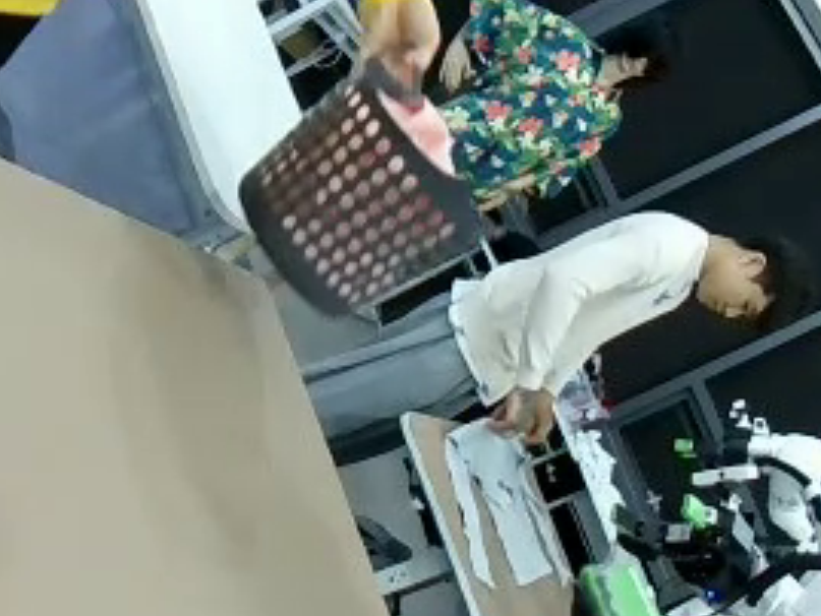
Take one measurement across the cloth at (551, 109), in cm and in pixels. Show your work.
Physical size ≈ 47.3 cm
Edges: (469, 89), (617, 126)
Size in pixels = √((617 − 469)² + (126 − 89)²) = 153 px
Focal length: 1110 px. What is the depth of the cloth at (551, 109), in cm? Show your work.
Depth = focal length × physical size / size in pixels = 1110 × 47.3 / 153 = 343.2 cm
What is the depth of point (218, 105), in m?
1.546
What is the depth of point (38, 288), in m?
0.867
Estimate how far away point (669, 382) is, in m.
4.701
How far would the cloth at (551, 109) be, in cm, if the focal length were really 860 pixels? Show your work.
Depth = focal length × physical size / size in pixels = 860 × 47.3 / 153 = 265.9 cm
